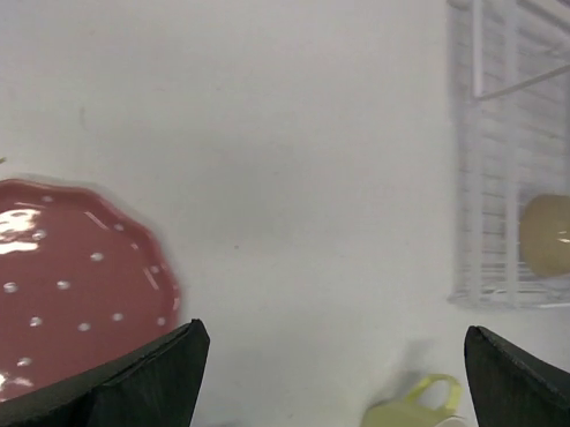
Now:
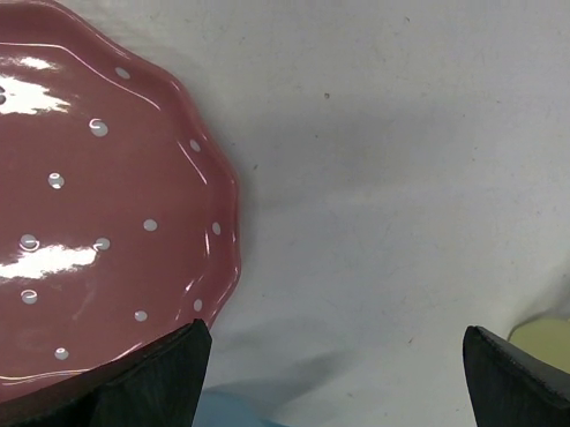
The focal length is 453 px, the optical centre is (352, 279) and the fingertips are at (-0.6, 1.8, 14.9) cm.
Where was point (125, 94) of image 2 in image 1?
[117, 238]
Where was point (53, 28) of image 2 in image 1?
[87, 203]
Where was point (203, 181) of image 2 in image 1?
[156, 291]
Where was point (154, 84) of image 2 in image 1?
[137, 235]
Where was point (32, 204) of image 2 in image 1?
[44, 299]
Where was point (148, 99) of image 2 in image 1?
[131, 242]
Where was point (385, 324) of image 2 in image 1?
[272, 401]
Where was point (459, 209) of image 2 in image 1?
[324, 320]
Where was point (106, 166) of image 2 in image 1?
[96, 279]
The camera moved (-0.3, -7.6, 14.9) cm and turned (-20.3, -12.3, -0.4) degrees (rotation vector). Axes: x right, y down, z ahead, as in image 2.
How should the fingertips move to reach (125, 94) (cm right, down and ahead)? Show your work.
Match in image 1: (117, 238)
Lens distortion: small
With the camera's turn undone = (117, 238) rotated by (20.3, 12.3, 0.4) degrees = (215, 73)
Parallax in x = 215 - 125 = 90 px
Pixels from centre = 215 - 352 = -137 px
Depth = (focal length × move right - pixels from centre × move ahead) / parallax = (453 × (-0.3) - (-137) × 14.9) / 90 = (-135.9 - (-2041.3)) / 90 = 1905.4 / 90 = 21.2 cm
Right of the camera ≈ -10.8 cm
Down from the camera ≈ -8.8 cm
From the fingertips = (right, down, depth) - fingertips = (-10.8, -8.8, 21.2) - (-0.6, 1.8, 14.9) = (-10.2, -10.6, 6.3) cm
Between the fingers? no
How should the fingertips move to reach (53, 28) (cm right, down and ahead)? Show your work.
Match in image 1: (87, 203)
Lens distortion: small
With the camera's turn undone = (87, 203) rotated by (20.3, 12.3, 0.4) degrees = (182, 35)
Parallax in x = 182 - 53 = 129 px
Pixels from centre = 182 - 352 = -170 px
Depth = (focal length × move right - pixels from centre × move ahead) / parallax = (453 × (-0.3) - (-170) × 14.9) / 129 = (-135.9 - (-2533)) / 129 = 2397.1 / 129 = 18.6 cm
Right of the camera ≈ -12.5 cm
Down from the camera ≈ -10.5 cm
From the fingertips = (right, down, depth) - fingertips = (-12.5, -10.5, 18.6) - (-0.6, 1.8, 14.9) = (-11.9, -12.3, 3.7) cm
Between the fingers? no
